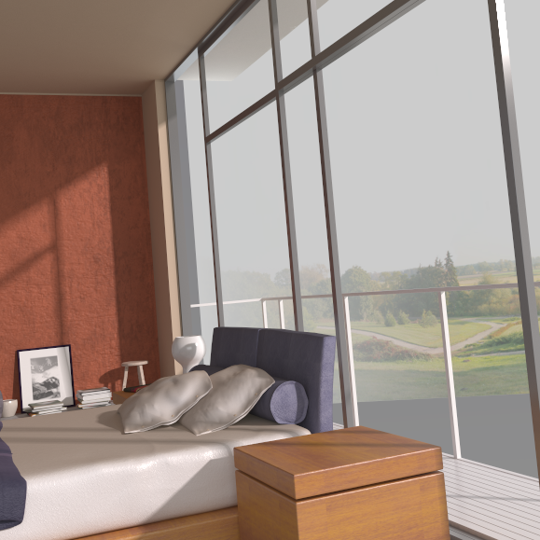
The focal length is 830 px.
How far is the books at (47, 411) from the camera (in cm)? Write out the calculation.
Edge pixels: (27, 412), (66, 408)
Actual size ≈ 33.2 cm
Size in the image = √((66 − 27)² + (412 − 408)²) = 39 px
Depth = focal length × actual size ÷ size in the image = 830 × 33.2 ÷ 39 = 706.6 cm
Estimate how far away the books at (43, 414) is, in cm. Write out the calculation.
Edge pixels: (28, 413), (61, 413)
Actual size ≈ 27.8 cm
Size in the image = 61 − 28 = 33 px
Depth = focal length × actual size ÷ size in the image = 830 × 27.8 ÷ 33 = 699.2 cm
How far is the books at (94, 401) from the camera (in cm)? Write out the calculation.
Edge pixels: (78, 401), (111, 400)
Actual size ≈ 29.3 cm
Size in the image = √((111 − 78)² + (401 − 400)²) = 33 px
Depth = focal length × actual size ÷ size in the image = 830 × 29.3 ÷ 33 = 736.9 cm
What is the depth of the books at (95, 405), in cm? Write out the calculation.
Edge pixels: (78, 406), (112, 403)
Actual size ≈ 29.9 cm
Size in the image = √((112 − 78)² + (406 − 403)²) = 34 px
Depth = focal length × actual size ÷ size in the image = 830 × 29.9 ÷ 34 = 729.9 cm
